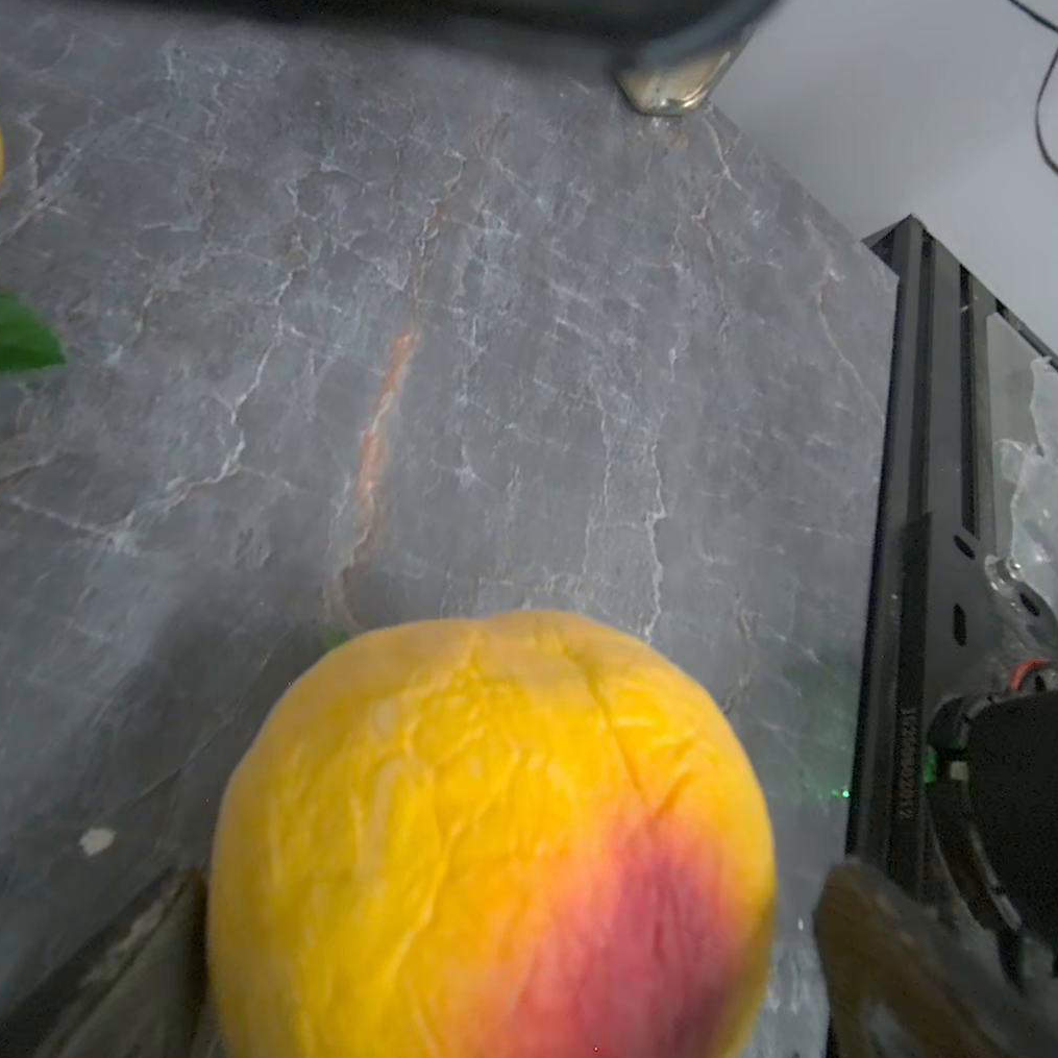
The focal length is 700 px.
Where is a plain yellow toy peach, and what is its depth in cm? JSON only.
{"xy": [493, 916], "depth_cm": 7.3}
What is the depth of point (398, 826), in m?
0.075
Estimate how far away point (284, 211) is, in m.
0.185
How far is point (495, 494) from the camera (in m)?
0.180
